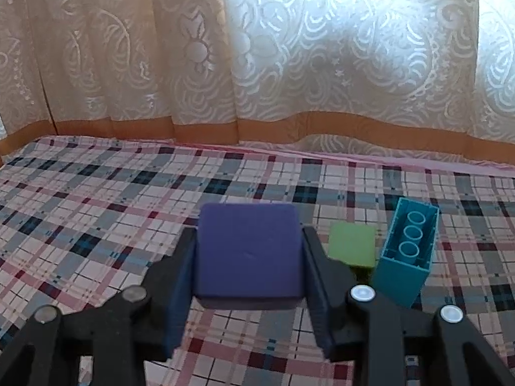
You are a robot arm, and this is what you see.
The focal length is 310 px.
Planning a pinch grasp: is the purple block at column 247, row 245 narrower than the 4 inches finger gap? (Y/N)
Y
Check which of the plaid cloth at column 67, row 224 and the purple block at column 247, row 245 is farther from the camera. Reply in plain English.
I think the plaid cloth.
